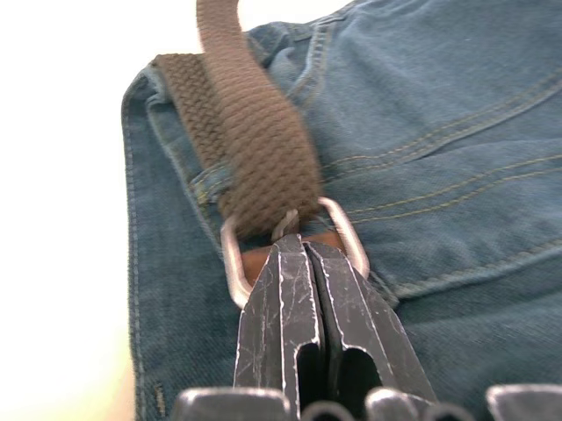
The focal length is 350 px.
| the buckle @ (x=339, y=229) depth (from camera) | 12cm |
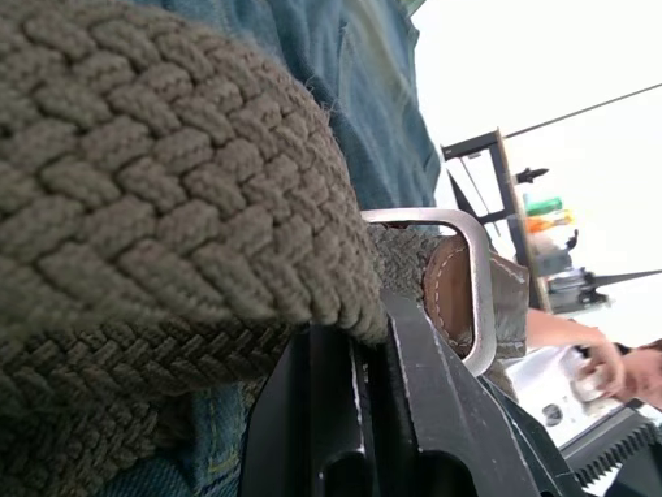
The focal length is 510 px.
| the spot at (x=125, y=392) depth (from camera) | 9cm |
